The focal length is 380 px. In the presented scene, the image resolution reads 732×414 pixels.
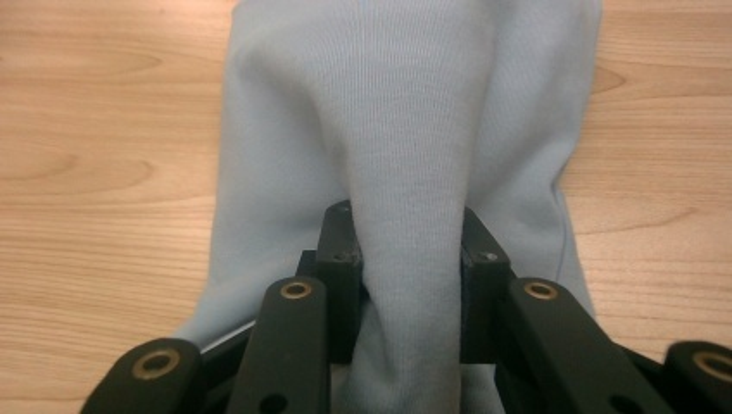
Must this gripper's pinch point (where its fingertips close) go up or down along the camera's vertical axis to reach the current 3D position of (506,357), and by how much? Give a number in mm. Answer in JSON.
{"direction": "down", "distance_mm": 22}

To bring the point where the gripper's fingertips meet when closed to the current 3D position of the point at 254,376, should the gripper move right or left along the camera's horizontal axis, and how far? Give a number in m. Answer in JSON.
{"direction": "left", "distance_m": 0.024}

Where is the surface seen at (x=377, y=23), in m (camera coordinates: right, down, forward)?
(0.003, -0.042, 0.086)

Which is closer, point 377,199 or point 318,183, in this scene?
point 377,199

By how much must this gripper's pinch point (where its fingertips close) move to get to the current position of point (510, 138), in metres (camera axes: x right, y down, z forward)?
(0.035, -0.027, 0.000)

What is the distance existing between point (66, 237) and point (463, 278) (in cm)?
18.0

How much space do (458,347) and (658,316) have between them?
10.4cm

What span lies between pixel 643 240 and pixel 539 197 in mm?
56

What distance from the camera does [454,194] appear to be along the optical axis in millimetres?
81

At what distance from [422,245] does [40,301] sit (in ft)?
0.573

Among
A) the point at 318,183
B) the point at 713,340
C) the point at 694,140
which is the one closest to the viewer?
the point at 318,183

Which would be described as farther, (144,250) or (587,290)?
(144,250)

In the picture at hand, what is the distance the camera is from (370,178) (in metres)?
0.081

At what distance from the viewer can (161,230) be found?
6.50 inches

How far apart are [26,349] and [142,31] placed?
166 mm

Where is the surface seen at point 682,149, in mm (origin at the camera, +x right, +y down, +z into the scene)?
(132, -24, 155)

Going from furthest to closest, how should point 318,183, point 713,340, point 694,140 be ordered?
1. point 694,140
2. point 713,340
3. point 318,183

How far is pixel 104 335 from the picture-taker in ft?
0.497

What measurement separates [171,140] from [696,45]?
0.248m

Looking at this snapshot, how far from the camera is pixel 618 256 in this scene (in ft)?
0.468

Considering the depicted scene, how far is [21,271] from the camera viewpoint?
0.165m

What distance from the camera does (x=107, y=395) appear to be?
50mm

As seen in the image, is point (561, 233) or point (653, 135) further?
point (653, 135)

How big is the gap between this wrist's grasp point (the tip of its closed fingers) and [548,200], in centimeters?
5.4

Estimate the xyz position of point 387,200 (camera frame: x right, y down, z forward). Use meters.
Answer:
(0.005, -0.001, 0.079)

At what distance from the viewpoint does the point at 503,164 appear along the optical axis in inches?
4.58

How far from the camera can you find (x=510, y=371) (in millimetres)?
70
